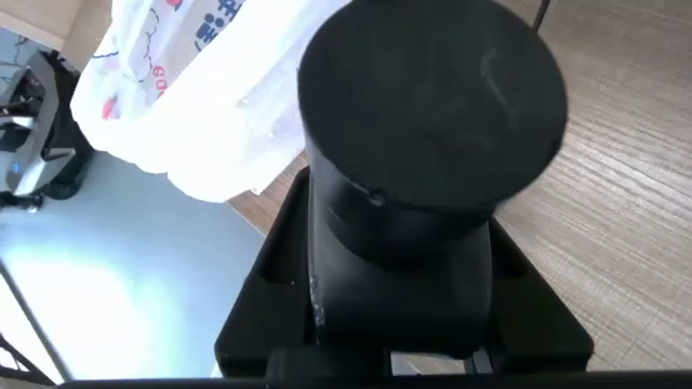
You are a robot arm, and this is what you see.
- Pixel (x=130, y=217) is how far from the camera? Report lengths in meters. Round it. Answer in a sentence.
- Pixel (x=130, y=217) sits 1.5 m from the camera.
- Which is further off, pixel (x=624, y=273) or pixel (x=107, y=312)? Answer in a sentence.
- Looking at pixel (x=624, y=273) and pixel (x=107, y=312), the one further back is pixel (x=107, y=312).
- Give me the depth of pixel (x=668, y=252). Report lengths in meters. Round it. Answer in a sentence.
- The depth of pixel (x=668, y=252) is 0.2 m.
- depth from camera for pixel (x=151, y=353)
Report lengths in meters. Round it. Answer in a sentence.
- Pixel (x=151, y=353) sits 1.4 m from the camera.
